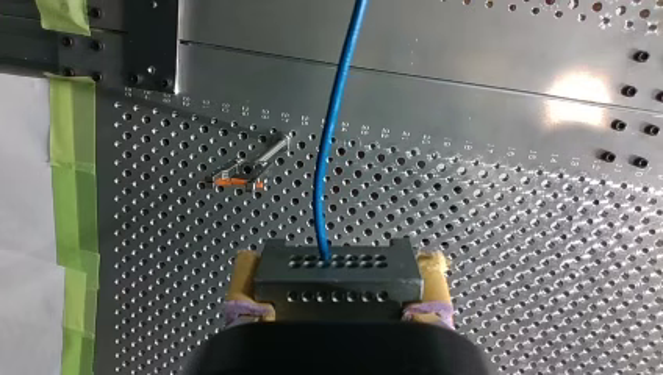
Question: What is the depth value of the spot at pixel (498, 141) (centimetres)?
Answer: ~44.7 cm

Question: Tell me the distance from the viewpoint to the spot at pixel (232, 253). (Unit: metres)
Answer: ~0.511 m

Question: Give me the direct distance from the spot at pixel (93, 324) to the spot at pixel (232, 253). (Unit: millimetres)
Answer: ~200 mm

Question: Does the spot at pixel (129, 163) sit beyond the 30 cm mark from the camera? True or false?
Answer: true

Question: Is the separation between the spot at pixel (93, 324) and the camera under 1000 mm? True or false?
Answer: true

